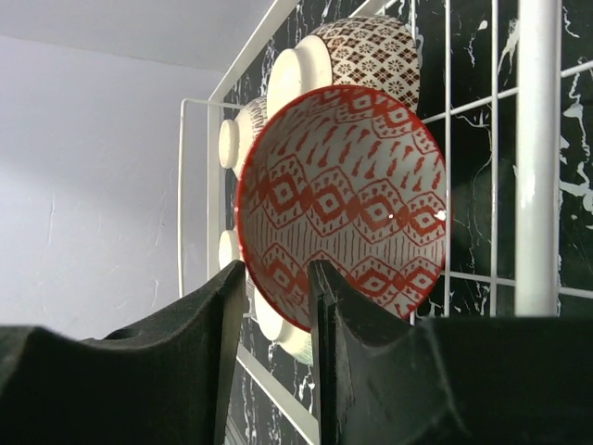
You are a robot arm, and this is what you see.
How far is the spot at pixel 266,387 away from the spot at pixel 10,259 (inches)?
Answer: 24.9 inches
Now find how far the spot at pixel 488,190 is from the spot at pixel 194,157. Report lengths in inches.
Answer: 25.9 inches
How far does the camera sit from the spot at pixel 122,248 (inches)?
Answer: 28.4 inches
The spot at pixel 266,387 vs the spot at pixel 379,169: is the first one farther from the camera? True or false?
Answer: true
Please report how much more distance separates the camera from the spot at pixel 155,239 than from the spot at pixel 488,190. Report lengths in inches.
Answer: 20.8 inches
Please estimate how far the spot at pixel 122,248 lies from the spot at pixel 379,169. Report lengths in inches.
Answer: 25.6 inches
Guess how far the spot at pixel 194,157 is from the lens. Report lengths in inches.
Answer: 30.3 inches
